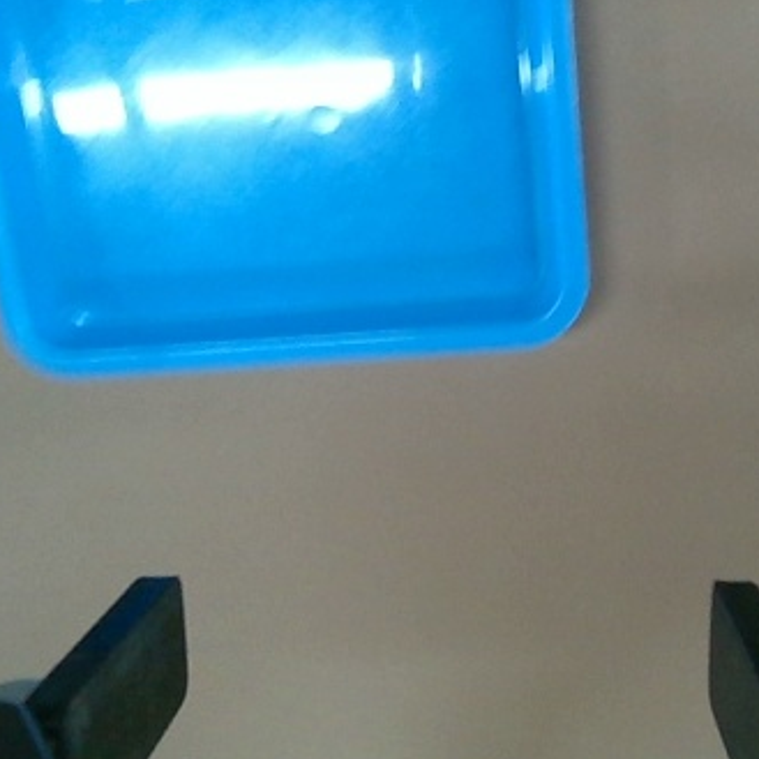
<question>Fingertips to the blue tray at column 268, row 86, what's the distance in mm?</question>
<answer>about 393 mm</answer>
